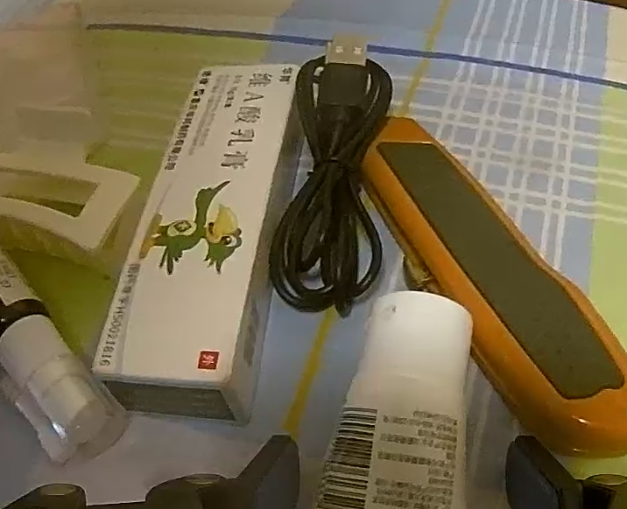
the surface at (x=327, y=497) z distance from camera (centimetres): 12.4
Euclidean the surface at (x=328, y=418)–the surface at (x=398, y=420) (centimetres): 4.6
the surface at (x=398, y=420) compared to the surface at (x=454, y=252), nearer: surface at (x=398, y=420)
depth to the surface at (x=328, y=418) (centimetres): 17.4
